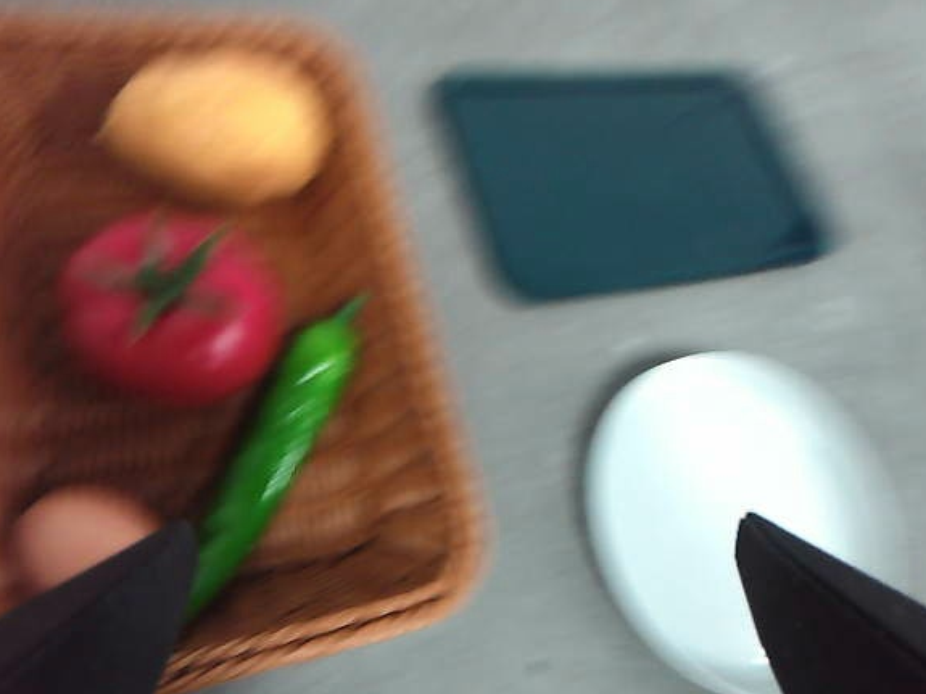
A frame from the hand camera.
Gripper needs to face the wicker basket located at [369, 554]. What's the shift across and up/down? Reply in plain English.
Answer: The sideways and vertical offset from the gripper's axis to the wicker basket is 4.6 centimetres left and 12.5 centimetres down.
In the left-right direction, how far is the egg located at [76, 525] from the fingers? Reply in plain English.
Answer: Measured left/right from the fingertips, the egg located at [76, 525] sits 14.5 centimetres left.
The wicker basket: how far in front of the fingers, along the direction the hand points? Reply in plain English.
Answer: Along the gripper's pointing direction, the wicker basket lies ahead of the fingertips by 17.1 centimetres.
If the gripper moves 8 centimetres in the direction it points, is it still short of the tomato, or not?
Answer: yes
Side of the white plate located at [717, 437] with respect to the end effector: left or right? Reply in plain English.
Answer: The white plate is positioned to the gripper's right.
